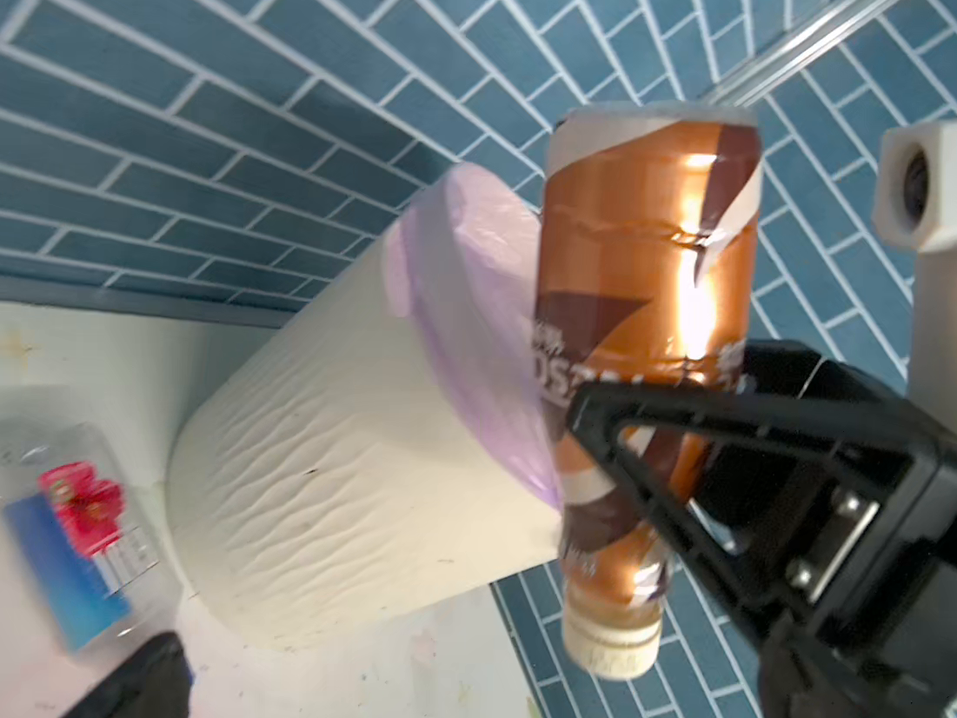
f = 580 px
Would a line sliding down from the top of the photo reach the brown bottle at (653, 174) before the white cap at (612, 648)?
yes
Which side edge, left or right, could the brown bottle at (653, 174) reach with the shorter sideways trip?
right
